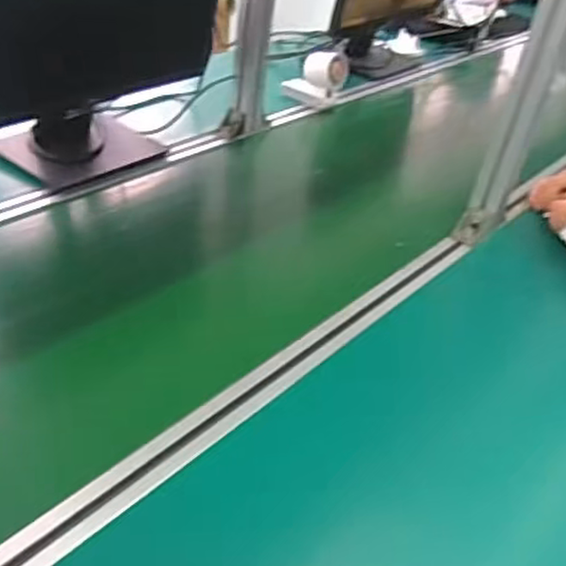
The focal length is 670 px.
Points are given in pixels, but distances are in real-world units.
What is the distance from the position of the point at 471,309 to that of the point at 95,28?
643mm

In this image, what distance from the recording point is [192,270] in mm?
1146

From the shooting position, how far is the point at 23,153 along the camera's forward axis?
3.367 feet

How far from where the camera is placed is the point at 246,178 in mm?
1245

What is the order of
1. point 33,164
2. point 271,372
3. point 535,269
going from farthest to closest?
1. point 33,164
2. point 535,269
3. point 271,372

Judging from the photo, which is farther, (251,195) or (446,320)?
(251,195)

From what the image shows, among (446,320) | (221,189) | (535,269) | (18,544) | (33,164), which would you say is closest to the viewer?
(18,544)

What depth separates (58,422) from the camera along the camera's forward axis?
0.852m

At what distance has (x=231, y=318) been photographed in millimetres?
1232

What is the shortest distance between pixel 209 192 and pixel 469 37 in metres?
0.986

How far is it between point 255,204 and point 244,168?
0.071 metres

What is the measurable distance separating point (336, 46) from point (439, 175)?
1.382 ft

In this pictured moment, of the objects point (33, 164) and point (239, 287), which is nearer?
point (33, 164)

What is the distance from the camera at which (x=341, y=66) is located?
1.329m

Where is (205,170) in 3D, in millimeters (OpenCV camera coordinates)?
(-134, -180, 1146)

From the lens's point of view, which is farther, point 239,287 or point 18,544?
point 239,287

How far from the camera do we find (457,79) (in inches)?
71.86

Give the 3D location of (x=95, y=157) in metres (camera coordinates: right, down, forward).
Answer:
(-0.292, -0.186, 1.050)

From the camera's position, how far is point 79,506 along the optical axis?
0.511m

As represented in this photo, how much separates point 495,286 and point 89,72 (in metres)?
0.643

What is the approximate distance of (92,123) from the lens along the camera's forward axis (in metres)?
1.095

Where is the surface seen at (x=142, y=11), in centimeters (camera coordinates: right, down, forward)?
(-20.7, -38.3, 101.7)

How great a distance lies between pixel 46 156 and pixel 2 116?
0.087 metres
